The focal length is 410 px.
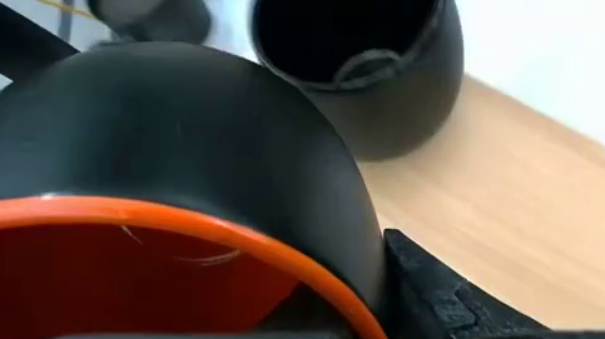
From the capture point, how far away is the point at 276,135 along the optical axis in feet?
0.251

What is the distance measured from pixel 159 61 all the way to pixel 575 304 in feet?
0.756

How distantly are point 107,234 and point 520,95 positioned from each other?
38.8 centimetres

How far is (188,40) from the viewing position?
50.2 cm

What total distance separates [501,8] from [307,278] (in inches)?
17.95

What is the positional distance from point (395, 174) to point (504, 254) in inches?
3.11

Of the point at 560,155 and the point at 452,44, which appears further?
the point at 560,155

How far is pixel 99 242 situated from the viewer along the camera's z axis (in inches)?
5.24

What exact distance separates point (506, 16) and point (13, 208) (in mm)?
469

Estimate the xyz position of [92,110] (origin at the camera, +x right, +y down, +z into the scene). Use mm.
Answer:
(-33, -9, 68)

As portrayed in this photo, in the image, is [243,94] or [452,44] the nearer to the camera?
[243,94]

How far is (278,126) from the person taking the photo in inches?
3.12

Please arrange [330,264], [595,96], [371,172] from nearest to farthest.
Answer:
[330,264] → [371,172] → [595,96]

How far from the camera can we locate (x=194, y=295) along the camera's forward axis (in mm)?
138

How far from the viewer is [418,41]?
0.518 ft

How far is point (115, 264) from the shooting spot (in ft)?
0.443

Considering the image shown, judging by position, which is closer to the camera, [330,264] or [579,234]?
[330,264]

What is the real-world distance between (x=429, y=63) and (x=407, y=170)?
0.325 ft

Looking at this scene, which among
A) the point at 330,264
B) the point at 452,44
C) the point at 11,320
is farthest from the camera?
the point at 452,44

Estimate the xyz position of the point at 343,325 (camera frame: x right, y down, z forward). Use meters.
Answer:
(0.006, 0.024, 0.061)

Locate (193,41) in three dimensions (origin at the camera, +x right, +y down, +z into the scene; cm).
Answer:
(-13.1, -15.5, 51.0)

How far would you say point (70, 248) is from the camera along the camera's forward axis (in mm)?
128

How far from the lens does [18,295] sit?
119 millimetres
